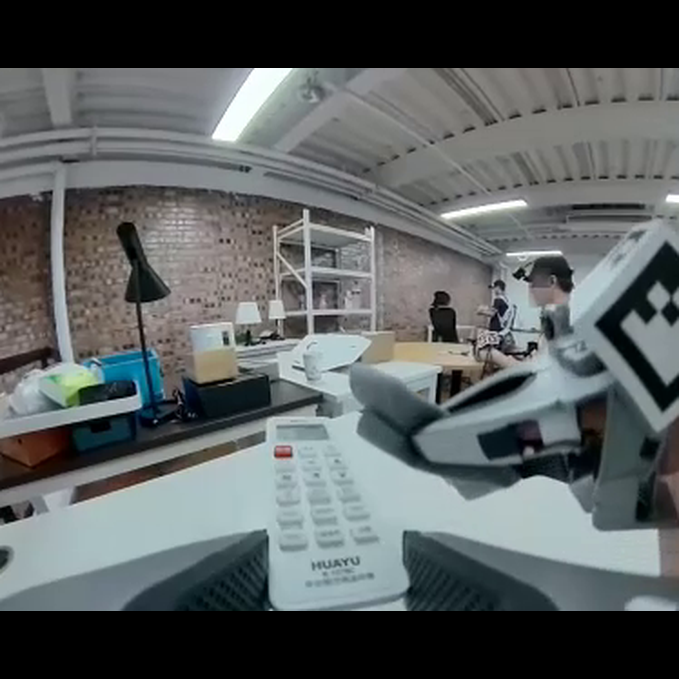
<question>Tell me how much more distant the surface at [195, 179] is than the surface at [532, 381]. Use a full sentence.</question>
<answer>The difference in camera distance, the surface at [195, 179] minus the surface at [532, 381], is 2236 mm.</answer>
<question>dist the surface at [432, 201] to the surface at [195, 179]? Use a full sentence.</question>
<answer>A straight line from the surface at [432, 201] to the surface at [195, 179] would be 3643 mm long.</answer>
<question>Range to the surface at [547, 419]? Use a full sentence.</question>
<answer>The distance between the lens and the surface at [547, 419] is 114 mm.</answer>
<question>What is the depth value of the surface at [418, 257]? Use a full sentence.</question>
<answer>From where the picture was taken, the surface at [418, 257] is about 4612 mm away.</answer>
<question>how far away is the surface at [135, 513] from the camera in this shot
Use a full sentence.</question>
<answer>The surface at [135, 513] sits 257 mm from the camera.</answer>
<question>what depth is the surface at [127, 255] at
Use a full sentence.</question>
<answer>The z-distance from the camera to the surface at [127, 255] is 557 mm.</answer>
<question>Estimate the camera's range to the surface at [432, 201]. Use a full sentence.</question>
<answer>From where the picture was taken, the surface at [432, 201] is about 4457 mm away.</answer>
